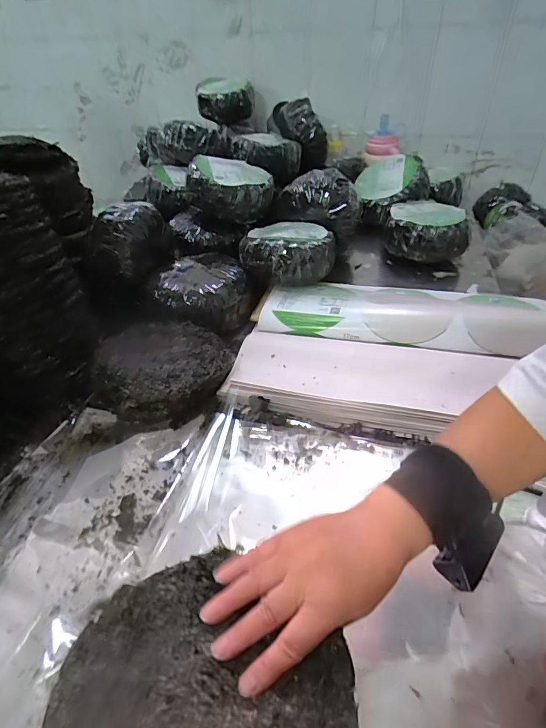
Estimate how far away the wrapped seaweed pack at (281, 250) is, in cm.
85.7
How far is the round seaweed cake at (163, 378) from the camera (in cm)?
65.6
